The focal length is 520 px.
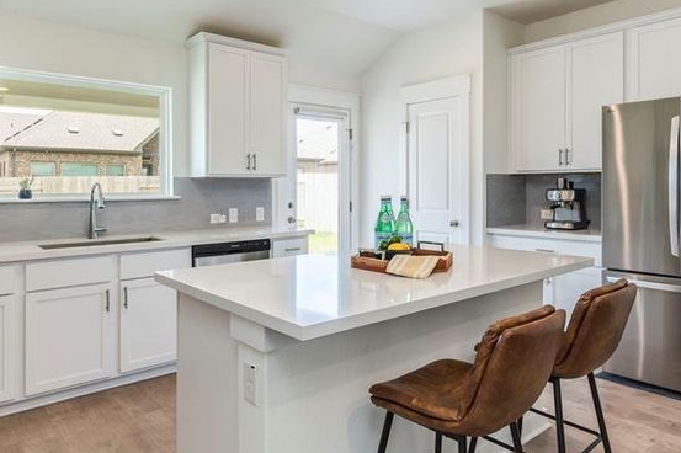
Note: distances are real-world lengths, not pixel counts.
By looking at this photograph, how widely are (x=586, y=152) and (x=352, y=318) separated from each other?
10.5 ft

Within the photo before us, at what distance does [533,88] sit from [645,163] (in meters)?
1.36

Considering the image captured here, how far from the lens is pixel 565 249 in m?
3.90

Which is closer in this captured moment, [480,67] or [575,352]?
[575,352]

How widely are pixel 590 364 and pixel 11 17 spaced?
389cm

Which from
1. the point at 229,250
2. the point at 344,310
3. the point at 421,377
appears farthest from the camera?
the point at 229,250

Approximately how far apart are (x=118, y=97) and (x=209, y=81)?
2.31 ft

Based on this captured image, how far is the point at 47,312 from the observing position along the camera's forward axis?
122 inches

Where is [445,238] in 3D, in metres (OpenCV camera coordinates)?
(0.93, 0.09, 4.68)

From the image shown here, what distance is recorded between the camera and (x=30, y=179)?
11.7ft

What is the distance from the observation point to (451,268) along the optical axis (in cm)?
222

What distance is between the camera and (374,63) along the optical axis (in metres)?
5.20

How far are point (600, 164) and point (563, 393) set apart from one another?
1706 millimetres

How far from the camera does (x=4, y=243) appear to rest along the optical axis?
3.43m

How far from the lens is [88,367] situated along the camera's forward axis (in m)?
3.28

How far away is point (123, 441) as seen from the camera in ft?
9.07

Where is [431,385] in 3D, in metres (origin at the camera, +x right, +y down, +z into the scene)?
(0.31, 0.53, 1.80)

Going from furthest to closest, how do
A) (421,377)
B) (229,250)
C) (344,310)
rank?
(229,250)
(421,377)
(344,310)

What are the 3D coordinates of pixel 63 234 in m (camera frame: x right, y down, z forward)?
(-1.92, 0.05, 3.65)

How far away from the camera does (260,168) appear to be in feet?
14.2

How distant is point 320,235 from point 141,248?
2.21 meters

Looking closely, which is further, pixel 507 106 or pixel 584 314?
pixel 507 106

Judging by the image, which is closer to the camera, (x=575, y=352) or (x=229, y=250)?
(x=575, y=352)
